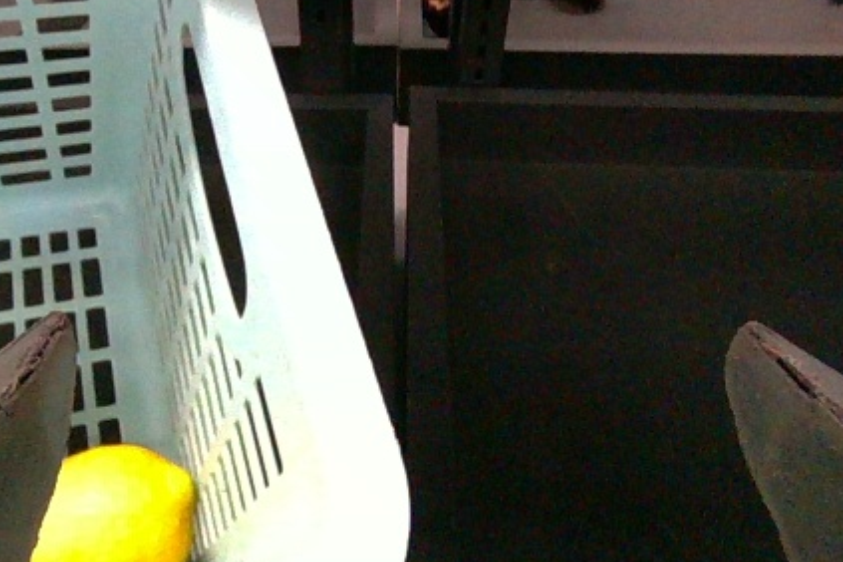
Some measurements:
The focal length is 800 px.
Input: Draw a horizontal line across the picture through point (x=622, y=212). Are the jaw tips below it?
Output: Yes.
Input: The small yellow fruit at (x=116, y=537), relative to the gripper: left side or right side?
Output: Easy: left.
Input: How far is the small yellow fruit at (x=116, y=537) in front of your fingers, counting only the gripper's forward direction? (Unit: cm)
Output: Around 8.4 cm to go.
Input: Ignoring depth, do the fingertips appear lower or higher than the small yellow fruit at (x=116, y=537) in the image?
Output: The fingertips are higher in the image.
